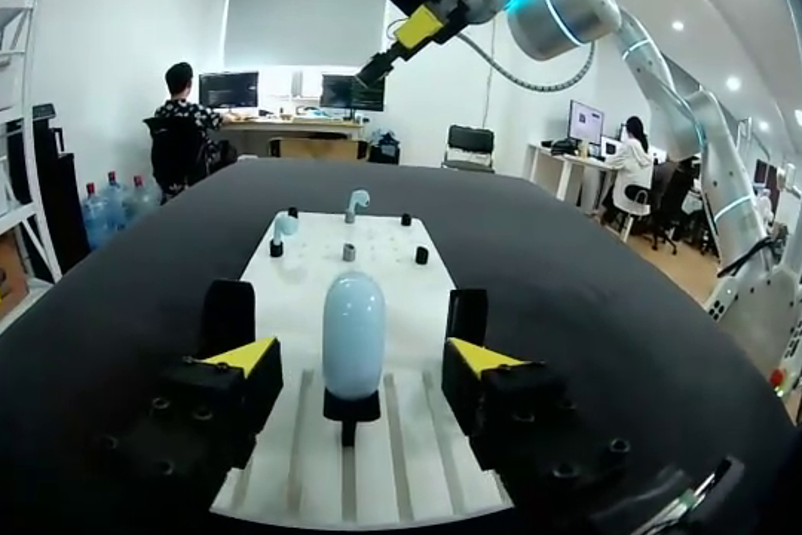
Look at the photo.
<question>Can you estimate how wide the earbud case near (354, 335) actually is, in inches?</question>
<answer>1 inch</answer>
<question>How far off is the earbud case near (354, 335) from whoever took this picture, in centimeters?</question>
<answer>10 centimeters</answer>
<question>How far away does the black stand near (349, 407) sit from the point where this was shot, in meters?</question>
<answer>0.10 meters</answer>
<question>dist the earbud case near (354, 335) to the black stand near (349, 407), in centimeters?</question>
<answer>3 centimeters</answer>
